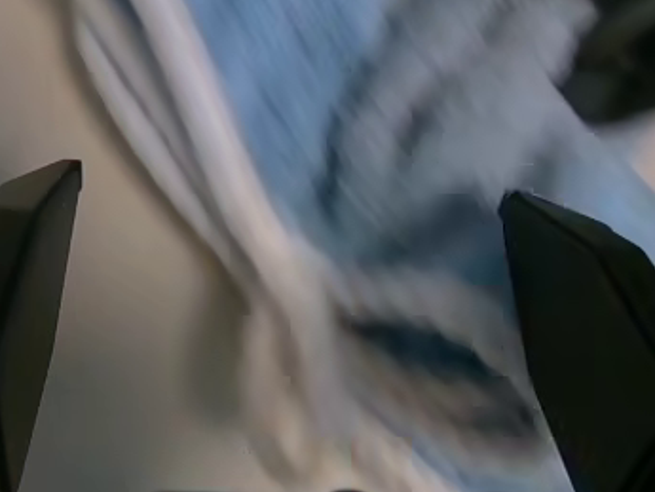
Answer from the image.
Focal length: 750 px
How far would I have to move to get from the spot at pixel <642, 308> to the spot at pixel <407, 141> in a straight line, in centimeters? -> roughly 8.1 cm
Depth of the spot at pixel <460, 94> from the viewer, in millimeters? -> roughly 169 mm
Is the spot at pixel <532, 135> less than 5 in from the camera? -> nope
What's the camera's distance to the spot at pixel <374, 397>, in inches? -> roughly 6.5 in
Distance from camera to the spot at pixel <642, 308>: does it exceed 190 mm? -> nope
